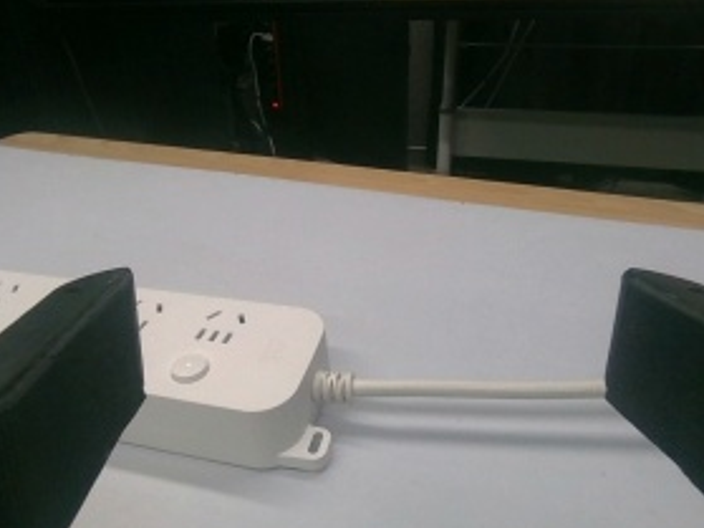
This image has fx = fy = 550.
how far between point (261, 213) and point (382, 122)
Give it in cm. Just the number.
171.9
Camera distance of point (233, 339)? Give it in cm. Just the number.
23.3
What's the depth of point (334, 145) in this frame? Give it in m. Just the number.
2.167
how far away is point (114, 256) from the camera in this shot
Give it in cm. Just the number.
36.2
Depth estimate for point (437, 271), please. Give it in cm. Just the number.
34.0
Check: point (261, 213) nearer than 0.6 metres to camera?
yes
